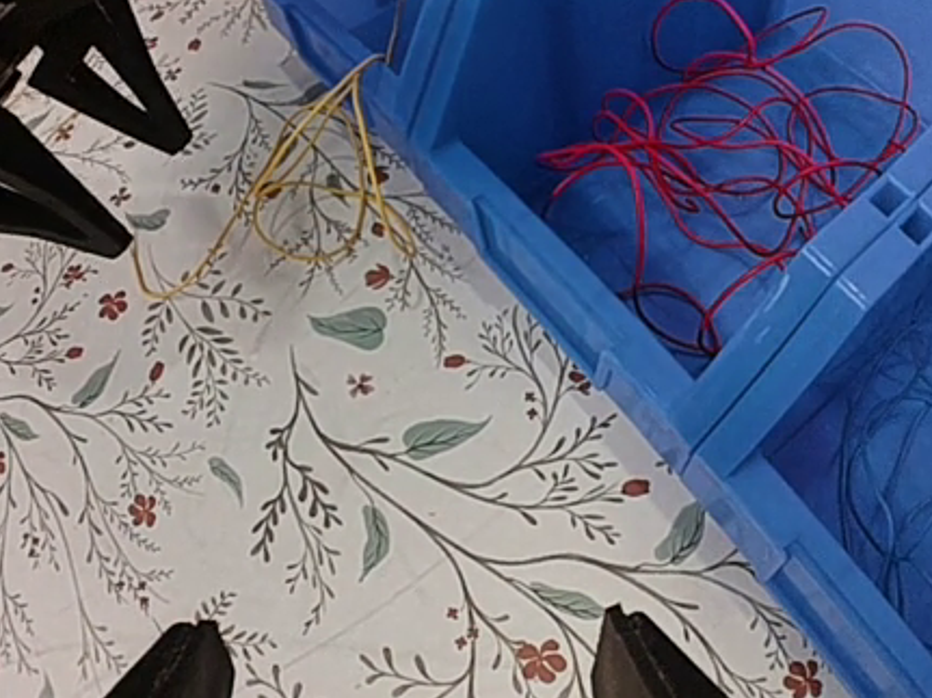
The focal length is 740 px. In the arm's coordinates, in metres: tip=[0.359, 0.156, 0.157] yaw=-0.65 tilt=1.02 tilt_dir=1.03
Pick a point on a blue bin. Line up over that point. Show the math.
Blue bin: at (779, 508)
Going straight down, the gripper lands at: (488, 680)
Error right in the picture: about 0.088 m
Error up in the picture: about 0.034 m
Picture right, in the arm's axes = (cos(yaw), sin(yaw)) = (cos(-0.65), sin(-0.65)) = (0.796, -0.605)
Picture up, in the arm's axes = (-sin(yaw), cos(yaw)) = (0.605, 0.796)
Move = error right * picture right + error up * picture up = 0.088 * (0.796, -0.605) + 0.034 * (0.605, 0.796) = (0.091, -0.026) m
Goal = tip + move = (0.359, 0.156) + (0.091, -0.026) = (0.450, 0.130) m
Length of the move = sqrt(0.091^2 + (-0.026)^2) = 0.095 m
Lined up before moving (within 0.02 m)? 0.095 >= 0.02, so no
